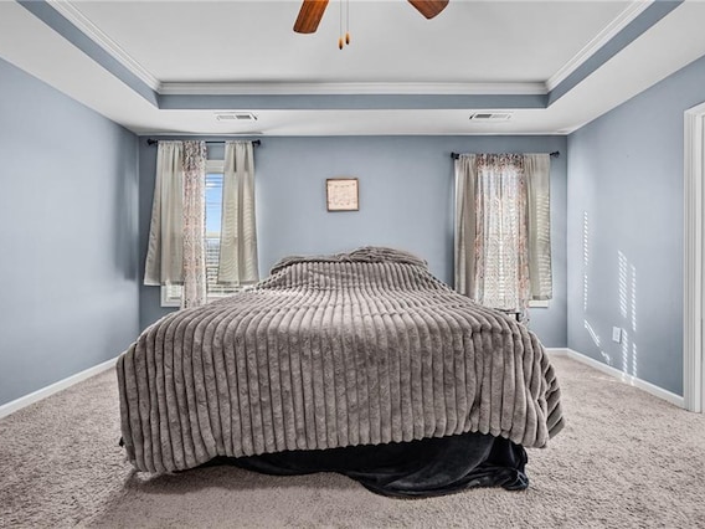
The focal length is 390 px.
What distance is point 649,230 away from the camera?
117 inches

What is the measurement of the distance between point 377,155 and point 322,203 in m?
0.76

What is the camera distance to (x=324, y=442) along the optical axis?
153 cm

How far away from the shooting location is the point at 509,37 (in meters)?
2.67

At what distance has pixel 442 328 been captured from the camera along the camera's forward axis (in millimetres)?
1573

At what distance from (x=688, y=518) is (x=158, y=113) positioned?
4.22 m

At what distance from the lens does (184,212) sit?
13.1 feet

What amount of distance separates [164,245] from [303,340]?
3029 millimetres

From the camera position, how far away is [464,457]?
159 cm

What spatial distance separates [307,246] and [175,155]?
1.64 m

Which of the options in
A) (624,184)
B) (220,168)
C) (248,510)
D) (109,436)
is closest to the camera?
(248,510)

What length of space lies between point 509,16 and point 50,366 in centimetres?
394

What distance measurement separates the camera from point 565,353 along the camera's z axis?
4140 millimetres

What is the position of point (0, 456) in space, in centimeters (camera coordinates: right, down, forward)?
(-172, 94, 190)

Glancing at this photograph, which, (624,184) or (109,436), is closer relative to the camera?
(109,436)

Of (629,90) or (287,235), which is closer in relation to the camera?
(629,90)

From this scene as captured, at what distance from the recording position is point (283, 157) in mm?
4102

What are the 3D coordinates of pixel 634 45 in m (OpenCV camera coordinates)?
(1.71, -1.33, 2.40)

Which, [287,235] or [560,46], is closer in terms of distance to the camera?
[560,46]

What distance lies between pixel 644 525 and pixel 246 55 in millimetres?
3377

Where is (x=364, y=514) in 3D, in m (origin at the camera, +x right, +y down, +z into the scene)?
(0.04, 0.92, 1.45)

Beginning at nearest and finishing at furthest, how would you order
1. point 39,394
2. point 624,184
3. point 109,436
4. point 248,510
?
point 248,510 → point 109,436 → point 39,394 → point 624,184

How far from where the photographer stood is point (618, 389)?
9.78 ft
